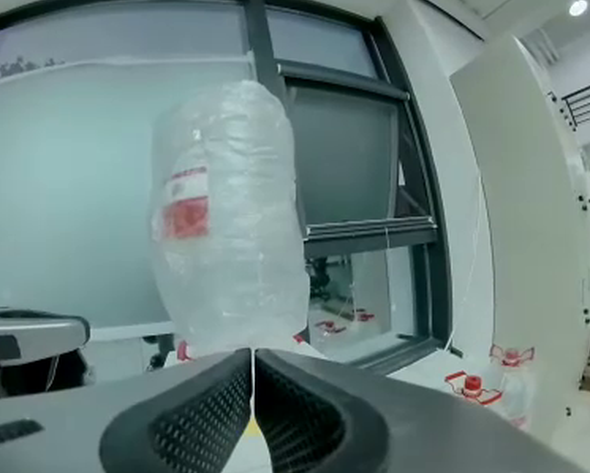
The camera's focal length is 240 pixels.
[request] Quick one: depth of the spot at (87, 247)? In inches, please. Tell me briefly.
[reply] 27.5 inches, roughly.
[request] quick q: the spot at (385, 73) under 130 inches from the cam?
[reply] Yes.
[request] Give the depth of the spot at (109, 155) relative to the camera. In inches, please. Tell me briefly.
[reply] Maybe 29.5 inches.
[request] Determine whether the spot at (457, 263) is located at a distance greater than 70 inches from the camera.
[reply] No.
